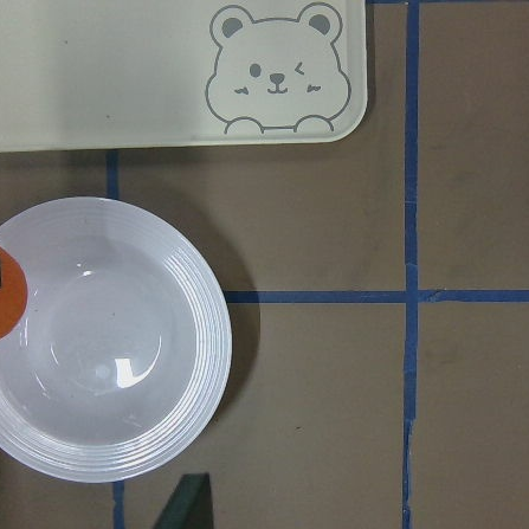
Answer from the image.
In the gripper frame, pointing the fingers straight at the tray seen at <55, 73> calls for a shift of 23.8 cm to the left and 20.0 cm up.
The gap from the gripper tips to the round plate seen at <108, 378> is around 35.3 cm.
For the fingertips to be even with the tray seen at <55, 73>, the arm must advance 29.7 cm.
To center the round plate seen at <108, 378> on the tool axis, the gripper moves 20.0 cm to the left and 4.6 cm down.
